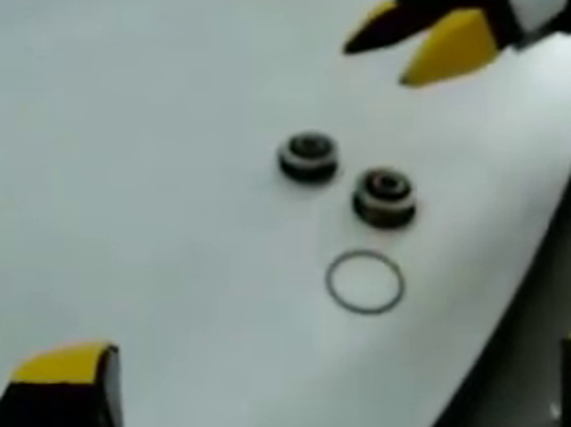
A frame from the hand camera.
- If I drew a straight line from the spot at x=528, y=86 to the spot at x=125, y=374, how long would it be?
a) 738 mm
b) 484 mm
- b
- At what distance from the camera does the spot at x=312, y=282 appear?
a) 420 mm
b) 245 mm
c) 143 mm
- b
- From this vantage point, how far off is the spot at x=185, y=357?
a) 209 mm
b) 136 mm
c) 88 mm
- a
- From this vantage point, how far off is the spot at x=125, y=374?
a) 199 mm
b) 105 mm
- a
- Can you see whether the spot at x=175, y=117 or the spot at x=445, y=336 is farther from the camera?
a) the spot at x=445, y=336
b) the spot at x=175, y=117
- b
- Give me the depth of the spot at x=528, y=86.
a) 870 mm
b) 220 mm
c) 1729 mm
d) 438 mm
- d
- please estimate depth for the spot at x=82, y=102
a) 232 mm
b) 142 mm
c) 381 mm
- c
